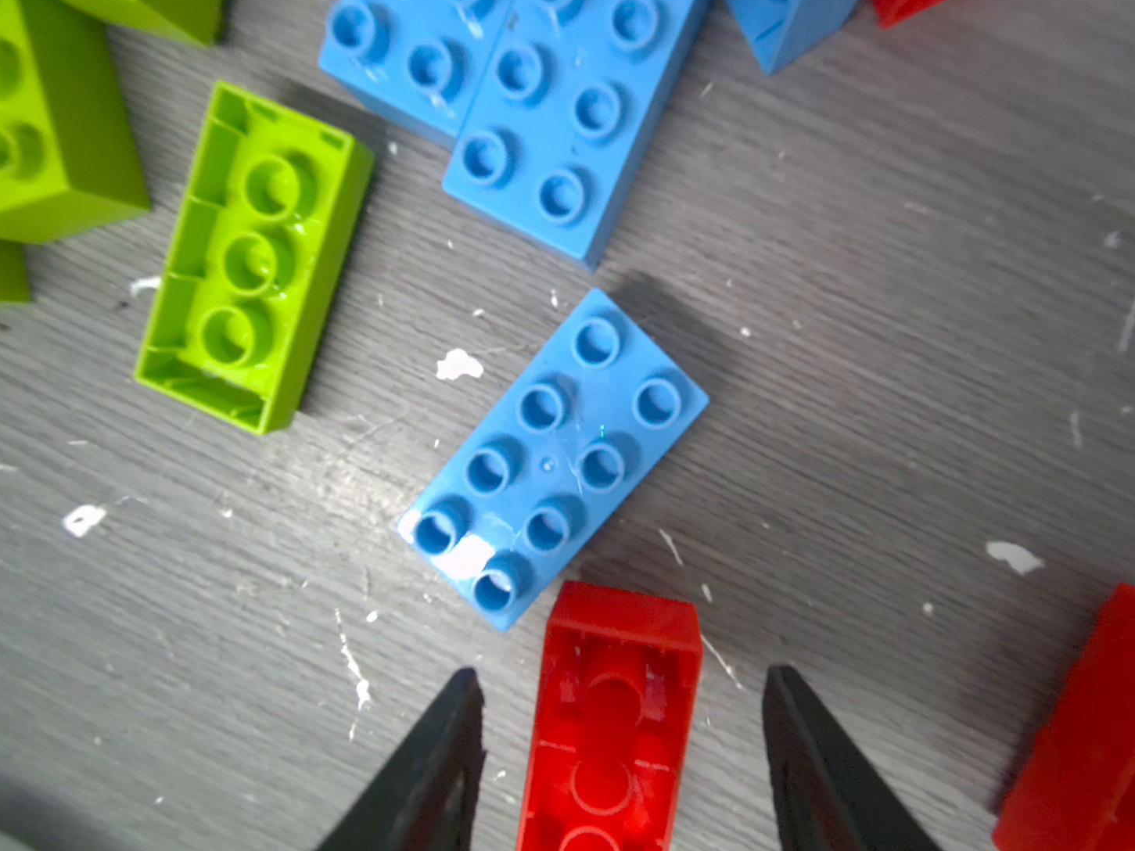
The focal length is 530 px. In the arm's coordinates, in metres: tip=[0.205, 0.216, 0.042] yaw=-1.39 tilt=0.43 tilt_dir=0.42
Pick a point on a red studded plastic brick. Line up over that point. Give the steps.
Red studded plastic brick: at (621, 660)
Going straight down, the gripper lands at: (630, 650)
Error right in the image ≈ -0.002 m
Error up in the image ≈ -0.003 m
Image right, in the arm's axes = (cos(yaw), sin(yaw)) = (cos(-1.39), sin(-1.39)) = (0.180, -0.984)
Image up, in the arm's axes = (-sin(yaw), cos(yaw)) = (0.984, 0.180)
Move = error right × image right + error up × image up = -0.002 × (0.180, -0.984) + (-0.003) × (0.984, 0.180) = (-0.003, 0.001) m
Target = tip + move = (0.205, 0.216) + (-0.003, 0.001) = (0.202, 0.217) m
Length of the move = √((-0.003)² + 0.001²) = 0.003 m
Lined up before the move (within 0.02 m)? 0.003 < 0.02, so yes
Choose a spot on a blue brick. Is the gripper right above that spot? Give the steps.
Blue brick: at (600, 406)
Going straight down, the gripper lands at: (630, 650)
Error right in the image ≈ -0.006 m
Error up in the image ≈ 0.047 m
Image right, in the arm's axes = (cos(yaw), sin(yaw)) = (cos(-1.39), sin(-1.39)) = (0.180, -0.984)
Image up, in the arm's axes = (-sin(yaw), cos(yaw)) = (0.984, 0.180)
Move = error right × image right + error up × image up = -0.006 × (0.180, -0.984) + 0.047 × (0.984, 0.180) = (0.045, 0.014) m
Target = tip + move = (0.205, 0.216) + (0.045, 0.014) = (0.250, 0.230) m
Length of the move = √(0.045² + 0.014²) = 0.047 m
Lined up (within 0.02 m)? 0.047 ≥ 0.02, so no
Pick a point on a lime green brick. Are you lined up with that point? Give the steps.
Lime green brick: at (281, 171)
Going straight down, the gripper lands at: (630, 650)
Error right in the image ≈ -0.077 m
Error up in the image ≈ 0.094 m
Image right, in the arm's axes = (cos(yaw), sin(yaw)) = (cos(-1.39), sin(-1.39)) = (0.180, -0.984)
Image up, in the arm's axes = (-sin(yaw), cos(yaw)) = (0.984, 0.180)
Move = error right × image right + error up × image up = -0.077 × (0.180, -0.984) + 0.094 × (0.984, 0.180) = (0.079, 0.093) m
Target = tip + move = (0.205, 0.216) + (0.079, 0.093) = (0.284, 0.309) m
Length of the move = √(0.079² + 0.093²) = 0.122 m
Lined up (within 0.02 m)? 0.122 ≥ 0.02, so no
